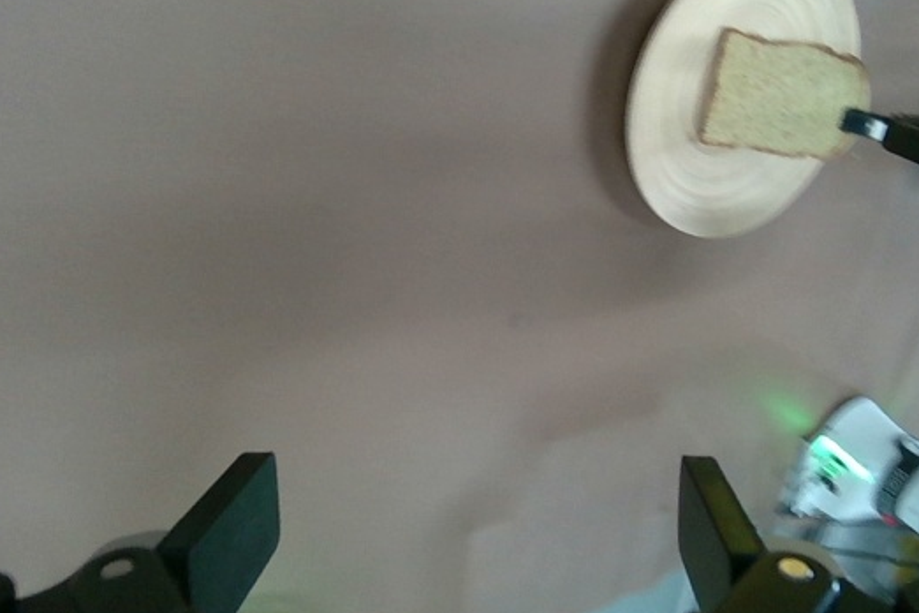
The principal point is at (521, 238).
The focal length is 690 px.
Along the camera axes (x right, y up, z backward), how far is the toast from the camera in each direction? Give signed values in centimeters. (27.3, 14.7, -71.0)
